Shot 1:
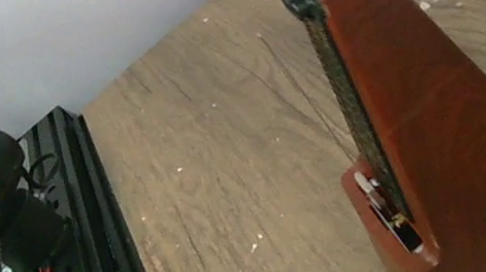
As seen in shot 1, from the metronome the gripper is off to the left.
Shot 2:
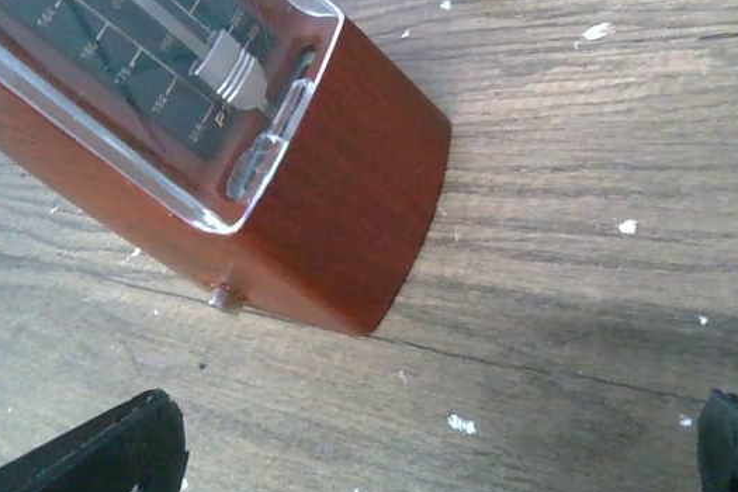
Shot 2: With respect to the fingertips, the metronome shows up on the left side of the frame.
